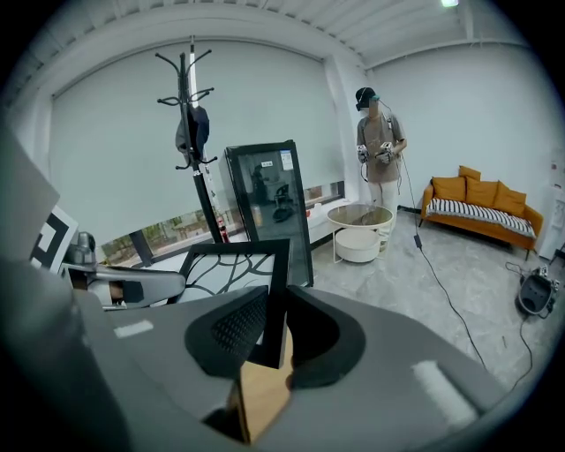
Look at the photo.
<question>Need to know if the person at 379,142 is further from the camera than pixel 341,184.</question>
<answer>No</answer>
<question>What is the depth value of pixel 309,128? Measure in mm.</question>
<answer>1247 millimeters.</answer>
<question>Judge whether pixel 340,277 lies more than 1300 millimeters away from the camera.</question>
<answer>No</answer>
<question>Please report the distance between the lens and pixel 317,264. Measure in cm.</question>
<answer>Somewhere near 119.1 centimeters.</answer>
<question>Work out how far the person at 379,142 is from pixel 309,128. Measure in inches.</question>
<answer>Straight line: 28.0 inches.</answer>
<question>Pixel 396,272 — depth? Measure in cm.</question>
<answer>About 83.6 centimeters.</answer>
